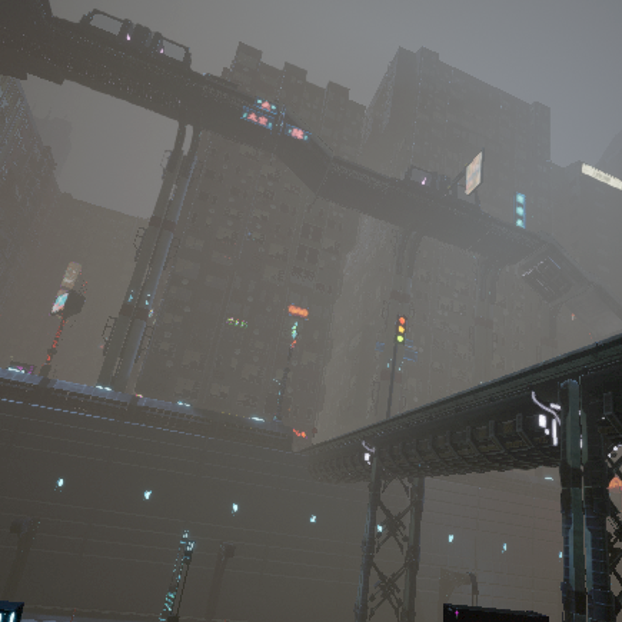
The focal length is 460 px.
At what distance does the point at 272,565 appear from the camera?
1252 inches

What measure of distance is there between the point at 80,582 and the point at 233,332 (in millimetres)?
25502

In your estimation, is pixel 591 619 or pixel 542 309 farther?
pixel 542 309

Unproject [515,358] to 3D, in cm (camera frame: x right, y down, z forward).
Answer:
(2736, 641, 5870)

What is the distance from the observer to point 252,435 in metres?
35.7

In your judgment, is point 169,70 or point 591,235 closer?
point 169,70

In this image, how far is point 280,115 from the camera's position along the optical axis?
4414cm

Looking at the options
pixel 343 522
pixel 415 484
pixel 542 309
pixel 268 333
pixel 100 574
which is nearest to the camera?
pixel 415 484

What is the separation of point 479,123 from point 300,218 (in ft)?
129

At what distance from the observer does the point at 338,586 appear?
106 ft

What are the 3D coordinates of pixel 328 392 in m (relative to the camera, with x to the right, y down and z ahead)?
(2.95, 13.26, 72.02)

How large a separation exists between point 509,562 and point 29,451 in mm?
38740

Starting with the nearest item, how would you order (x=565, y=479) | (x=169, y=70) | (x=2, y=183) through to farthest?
(x=565, y=479), (x=169, y=70), (x=2, y=183)

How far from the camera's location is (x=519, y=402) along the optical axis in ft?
43.6

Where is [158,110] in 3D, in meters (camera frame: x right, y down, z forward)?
(-14.15, -18.50, 46.73)

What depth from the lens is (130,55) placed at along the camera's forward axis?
42.8 m

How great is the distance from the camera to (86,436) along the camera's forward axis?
32.0m

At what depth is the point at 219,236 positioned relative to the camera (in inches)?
2106

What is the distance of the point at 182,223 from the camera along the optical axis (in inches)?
2208

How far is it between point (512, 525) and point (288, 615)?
69.8ft

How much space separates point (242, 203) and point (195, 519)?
118 ft

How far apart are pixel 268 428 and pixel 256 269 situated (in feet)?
67.0
